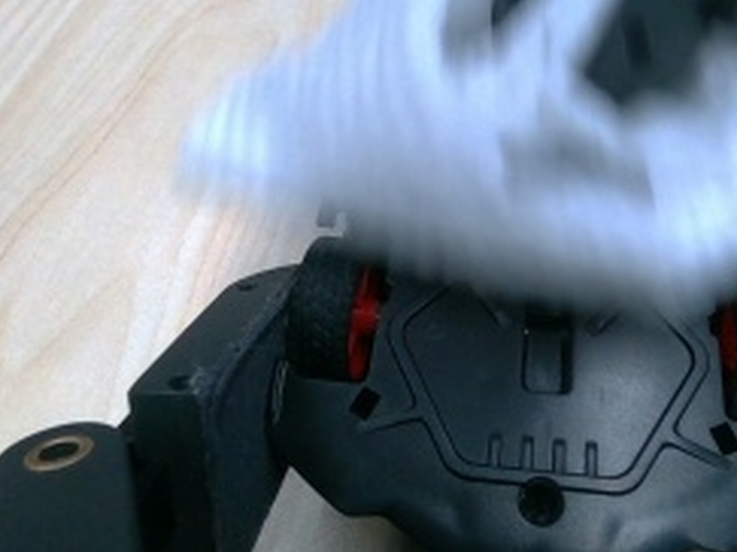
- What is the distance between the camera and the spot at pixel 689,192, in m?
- about 0.069m
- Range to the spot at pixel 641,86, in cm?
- about 7.2cm
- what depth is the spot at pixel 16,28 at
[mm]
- about 189mm
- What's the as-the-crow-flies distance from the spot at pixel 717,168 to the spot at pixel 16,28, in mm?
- about 186mm
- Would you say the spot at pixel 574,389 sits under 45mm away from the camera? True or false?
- false
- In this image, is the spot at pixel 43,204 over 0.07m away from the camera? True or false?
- true
